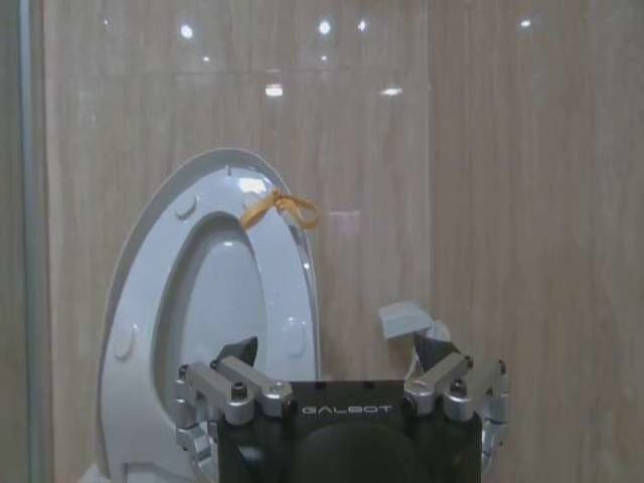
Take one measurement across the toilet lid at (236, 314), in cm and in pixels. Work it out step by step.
Real size ≈ 38.6 cm
Edges: (107, 314), (316, 314)
Size in the image = 316 - 107 = 209 px
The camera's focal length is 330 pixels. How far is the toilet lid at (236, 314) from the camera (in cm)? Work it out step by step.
Distance from the camera = focal length * real size / size in the image = 330 * 38.6 / 209 = 60.9 cm
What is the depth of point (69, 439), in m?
0.874
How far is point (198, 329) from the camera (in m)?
0.626
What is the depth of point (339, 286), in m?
0.906
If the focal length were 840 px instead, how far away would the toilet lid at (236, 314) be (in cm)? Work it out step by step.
Distance from the camera = focal length * real size / size in the image = 840 * 38.6 / 209 = 155.1 cm
